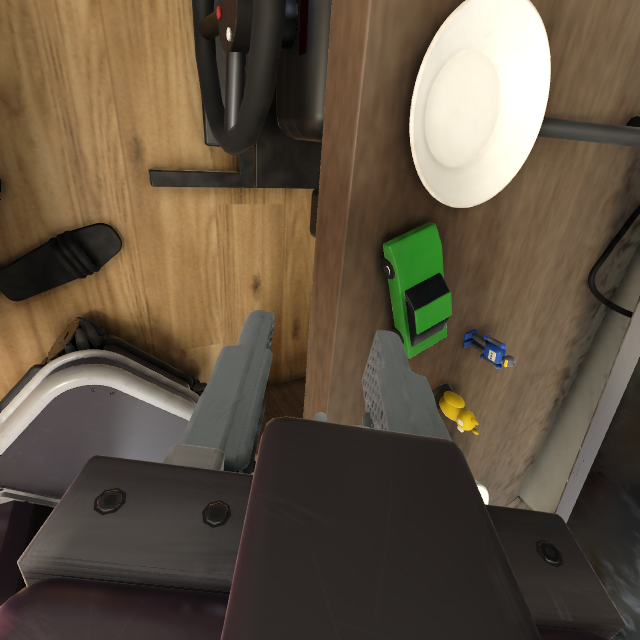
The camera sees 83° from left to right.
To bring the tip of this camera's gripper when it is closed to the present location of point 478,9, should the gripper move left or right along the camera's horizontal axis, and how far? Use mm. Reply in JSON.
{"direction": "right", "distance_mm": 81}

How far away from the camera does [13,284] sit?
777 millimetres

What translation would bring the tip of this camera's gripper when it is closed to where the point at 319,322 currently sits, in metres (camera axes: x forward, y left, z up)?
(0.126, 0.001, 0.010)

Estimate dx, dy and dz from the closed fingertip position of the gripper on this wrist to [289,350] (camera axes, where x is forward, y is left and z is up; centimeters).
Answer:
(106.7, 10.4, -9.1)

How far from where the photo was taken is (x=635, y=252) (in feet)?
1.401

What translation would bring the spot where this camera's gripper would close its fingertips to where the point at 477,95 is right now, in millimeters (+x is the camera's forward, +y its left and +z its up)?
(64, -97, 151)

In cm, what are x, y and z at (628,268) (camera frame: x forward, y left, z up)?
(43.5, -37.3, 6.2)

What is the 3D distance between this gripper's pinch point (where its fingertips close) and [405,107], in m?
0.156

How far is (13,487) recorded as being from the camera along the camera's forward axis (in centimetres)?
73.5

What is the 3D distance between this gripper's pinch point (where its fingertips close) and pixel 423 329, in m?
0.129

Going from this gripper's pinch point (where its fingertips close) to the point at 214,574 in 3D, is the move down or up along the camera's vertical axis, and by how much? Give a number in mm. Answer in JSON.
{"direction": "down", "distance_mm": 26}

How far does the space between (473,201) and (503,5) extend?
0.327ft

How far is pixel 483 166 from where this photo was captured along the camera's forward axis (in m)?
0.242

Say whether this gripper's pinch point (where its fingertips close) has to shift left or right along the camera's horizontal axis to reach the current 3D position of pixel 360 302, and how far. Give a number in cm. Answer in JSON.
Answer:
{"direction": "right", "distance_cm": 2.9}

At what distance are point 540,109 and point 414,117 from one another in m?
0.103

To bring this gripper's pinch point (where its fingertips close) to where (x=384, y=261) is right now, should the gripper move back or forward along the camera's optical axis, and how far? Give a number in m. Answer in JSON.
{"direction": "forward", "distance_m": 0.089}

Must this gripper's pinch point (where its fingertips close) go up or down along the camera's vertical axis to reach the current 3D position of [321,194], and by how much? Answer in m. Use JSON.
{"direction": "up", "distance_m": 0.099}

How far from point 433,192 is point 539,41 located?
10.3 centimetres

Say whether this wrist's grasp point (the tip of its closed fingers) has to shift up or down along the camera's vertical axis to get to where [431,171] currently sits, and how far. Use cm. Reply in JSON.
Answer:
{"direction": "up", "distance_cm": 10.3}

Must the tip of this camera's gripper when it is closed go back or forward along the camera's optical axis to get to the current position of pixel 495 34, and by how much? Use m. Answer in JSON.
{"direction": "forward", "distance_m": 0.045}
